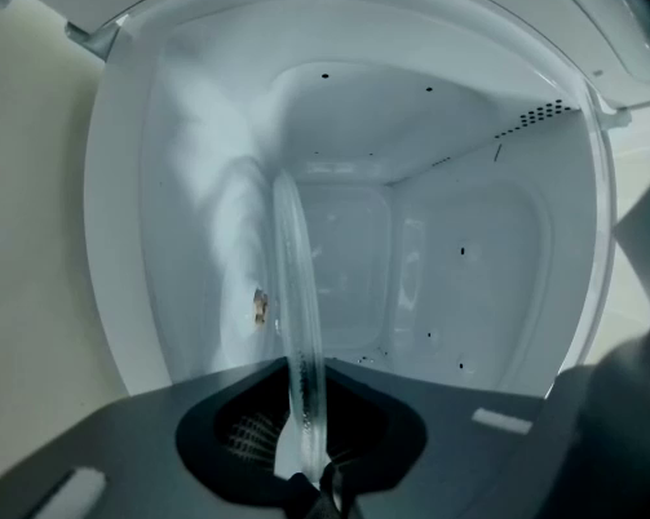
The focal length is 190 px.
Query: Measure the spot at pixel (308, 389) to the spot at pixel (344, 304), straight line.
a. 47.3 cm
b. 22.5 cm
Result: b
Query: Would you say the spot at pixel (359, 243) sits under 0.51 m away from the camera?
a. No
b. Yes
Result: b
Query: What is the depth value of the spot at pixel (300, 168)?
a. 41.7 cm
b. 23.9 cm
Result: b
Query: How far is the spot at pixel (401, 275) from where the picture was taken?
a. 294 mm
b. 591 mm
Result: a
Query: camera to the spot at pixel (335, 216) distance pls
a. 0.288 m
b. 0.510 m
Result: a
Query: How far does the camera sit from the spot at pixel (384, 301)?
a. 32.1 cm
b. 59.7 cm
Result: a
